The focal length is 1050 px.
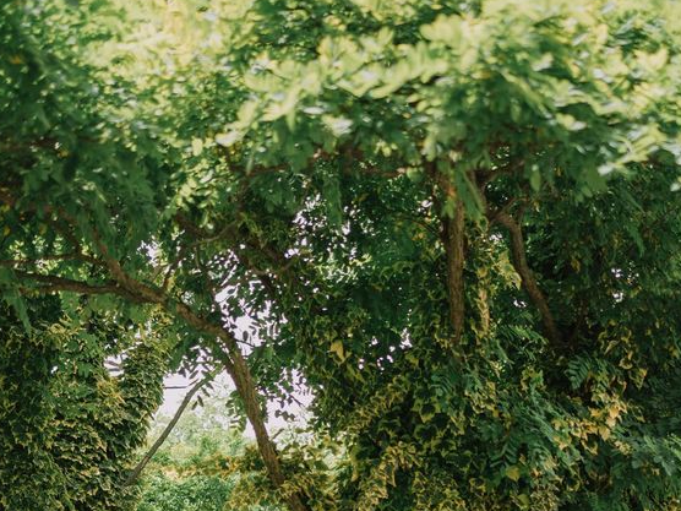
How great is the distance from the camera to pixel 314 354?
7.86 meters

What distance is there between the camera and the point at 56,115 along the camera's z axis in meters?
4.63

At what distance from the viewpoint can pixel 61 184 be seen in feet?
16.0

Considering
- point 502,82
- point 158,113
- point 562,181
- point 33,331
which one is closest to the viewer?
point 502,82

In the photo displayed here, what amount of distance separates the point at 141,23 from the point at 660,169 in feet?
10.9

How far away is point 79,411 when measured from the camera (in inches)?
426

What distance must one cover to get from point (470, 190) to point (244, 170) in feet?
5.38

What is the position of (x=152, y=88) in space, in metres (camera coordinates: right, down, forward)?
(-0.90, -0.80, 5.01)

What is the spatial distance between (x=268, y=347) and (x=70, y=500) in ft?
13.8

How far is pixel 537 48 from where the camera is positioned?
4060mm

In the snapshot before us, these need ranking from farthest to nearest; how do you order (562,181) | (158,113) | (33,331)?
(33,331), (562,181), (158,113)

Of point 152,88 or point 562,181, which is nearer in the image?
point 152,88

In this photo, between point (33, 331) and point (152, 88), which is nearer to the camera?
point (152, 88)

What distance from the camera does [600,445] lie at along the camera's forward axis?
827 centimetres

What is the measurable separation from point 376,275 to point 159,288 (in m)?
2.00

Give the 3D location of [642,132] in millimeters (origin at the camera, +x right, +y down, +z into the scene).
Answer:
(1249, -507, 4343)

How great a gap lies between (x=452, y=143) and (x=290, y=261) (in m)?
3.33

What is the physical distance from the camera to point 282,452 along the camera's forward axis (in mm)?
7921

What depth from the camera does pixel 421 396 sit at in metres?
7.68

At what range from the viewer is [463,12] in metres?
4.45

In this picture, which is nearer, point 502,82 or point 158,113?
point 502,82

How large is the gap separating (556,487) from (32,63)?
17.8ft

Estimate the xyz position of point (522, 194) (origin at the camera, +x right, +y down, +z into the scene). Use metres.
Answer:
(1.32, -0.44, 7.61)
